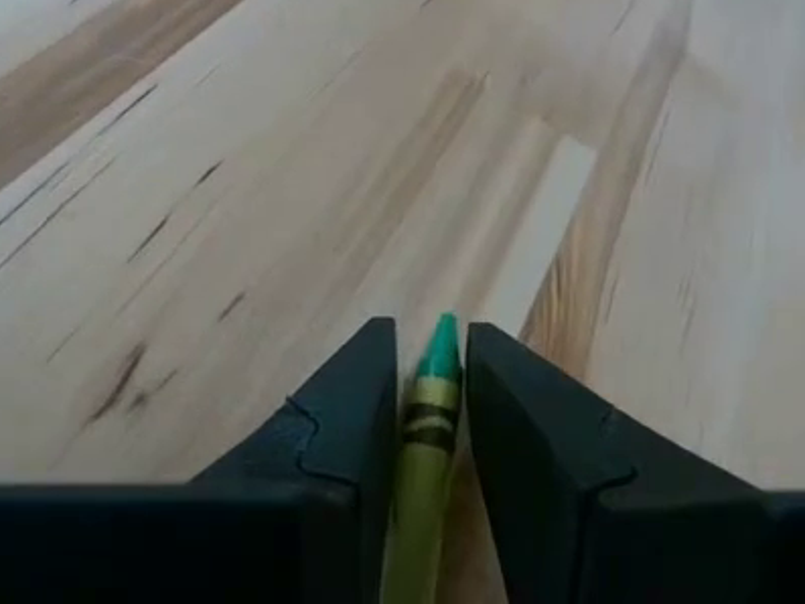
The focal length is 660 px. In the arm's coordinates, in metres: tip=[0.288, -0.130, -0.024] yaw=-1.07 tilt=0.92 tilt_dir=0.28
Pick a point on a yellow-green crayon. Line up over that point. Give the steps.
Yellow-green crayon: pixel (422, 479)
Where the gripper would land: (437, 359)
Error right in the picture ≈ -0.011 m
Error up in the picture ≈ -0.024 m
Picture right, in the arm's axes = (cos(yaw), sin(yaw)) = (cos(-1.07), sin(-1.07)) = (0.480, -0.877)
Picture up, in the arm's axes = (-sin(yaw), cos(yaw)) = (0.877, 0.480)
Move = error right × picture right + error up × picture up = -0.011 × (0.480, -0.877) + (-0.024) × (0.877, 0.480) = (-0.026, -0.002) m
Goal = tip + move = (0.288, -0.130) + (-0.026, -0.002) = (0.262, -0.132) m
Distance to move = √((-0.026)² + (-0.002)²) = 0.026 m
Lined up before the move (within 0.02 m)? 0.026 ≥ 0.02, so no
